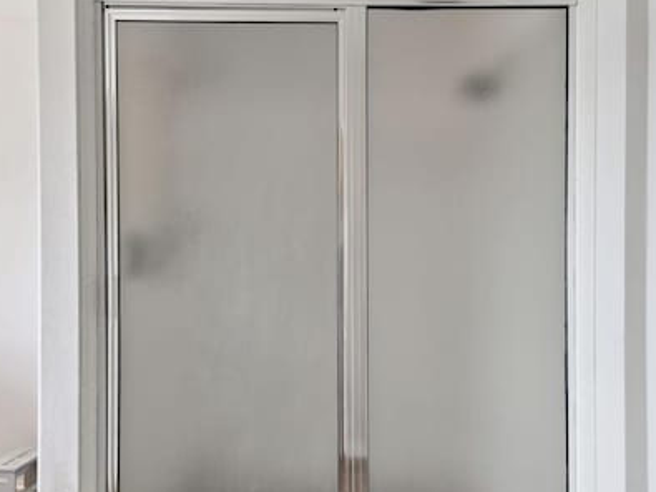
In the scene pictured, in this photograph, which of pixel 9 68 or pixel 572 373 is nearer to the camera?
pixel 572 373

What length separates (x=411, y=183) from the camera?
6.32ft

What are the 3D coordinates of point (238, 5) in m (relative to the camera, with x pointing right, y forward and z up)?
(-0.29, 1.92, 0.76)

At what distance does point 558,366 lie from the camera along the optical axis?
192cm

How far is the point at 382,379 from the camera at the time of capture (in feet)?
6.22

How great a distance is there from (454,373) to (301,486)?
62cm

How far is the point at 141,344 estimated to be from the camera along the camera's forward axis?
187 centimetres

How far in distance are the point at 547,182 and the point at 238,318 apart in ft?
3.58

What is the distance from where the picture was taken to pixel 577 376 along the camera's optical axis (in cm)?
188

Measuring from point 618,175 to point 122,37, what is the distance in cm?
154

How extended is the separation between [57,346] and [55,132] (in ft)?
2.09

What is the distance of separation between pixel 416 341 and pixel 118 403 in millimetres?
980

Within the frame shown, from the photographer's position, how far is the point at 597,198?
1767 mm

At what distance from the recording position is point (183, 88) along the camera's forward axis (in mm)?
1908

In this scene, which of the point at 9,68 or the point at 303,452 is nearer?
the point at 303,452

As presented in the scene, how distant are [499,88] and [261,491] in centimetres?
151

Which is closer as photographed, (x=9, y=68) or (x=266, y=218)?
(x=266, y=218)

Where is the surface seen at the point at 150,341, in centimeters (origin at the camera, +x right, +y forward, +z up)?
(-57, 187, -31)

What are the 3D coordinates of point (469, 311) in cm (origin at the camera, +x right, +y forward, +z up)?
(46, 192, -22)

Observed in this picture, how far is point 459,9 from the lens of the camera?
1952mm

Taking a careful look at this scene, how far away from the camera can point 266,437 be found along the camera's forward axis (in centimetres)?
187
